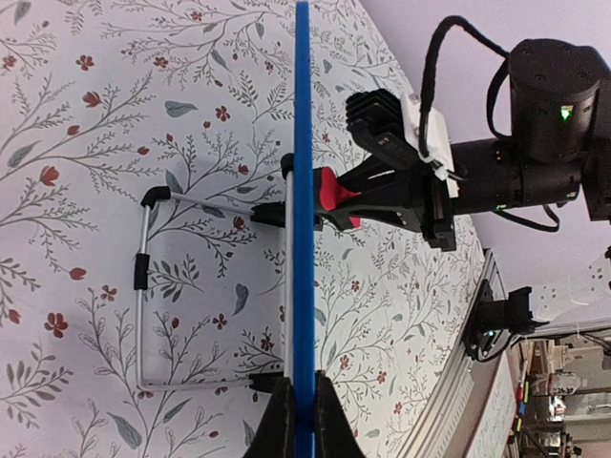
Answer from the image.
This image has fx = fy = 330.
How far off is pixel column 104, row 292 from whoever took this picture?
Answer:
Looks like 19.8 centimetres.
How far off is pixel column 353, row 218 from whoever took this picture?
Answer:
Looks like 29.6 centimetres.
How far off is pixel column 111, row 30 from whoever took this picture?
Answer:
Looks like 23.3 centimetres.
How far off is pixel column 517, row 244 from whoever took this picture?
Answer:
Looks like 68.8 centimetres.
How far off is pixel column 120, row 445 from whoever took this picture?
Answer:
Looks like 17.2 centimetres.
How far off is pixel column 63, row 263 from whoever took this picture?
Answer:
Looks like 18.2 centimetres.
